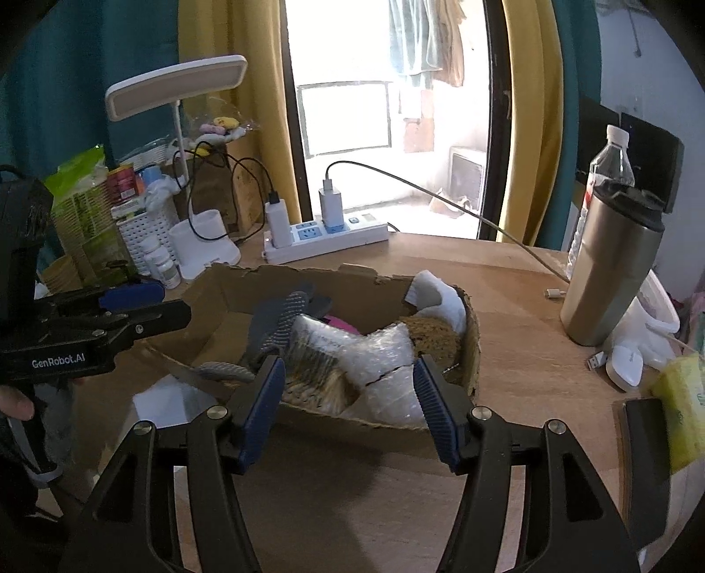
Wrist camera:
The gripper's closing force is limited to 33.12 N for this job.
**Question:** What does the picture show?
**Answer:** A black gripper with blue-padded fingers faces an open cardboard box of mixed items on a wooden table, with a lamp, power strip, bottle and tumbler around it and a bright window behind.

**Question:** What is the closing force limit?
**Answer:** The closing force limit is 33.12 N.

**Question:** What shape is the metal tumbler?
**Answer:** Roughly cylindrical

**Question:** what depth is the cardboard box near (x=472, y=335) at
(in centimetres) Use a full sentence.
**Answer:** The cardboard box near (x=472, y=335) appears at a camera distance of 17.3 centimetres.

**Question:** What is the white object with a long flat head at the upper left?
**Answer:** It is a desk lamp.

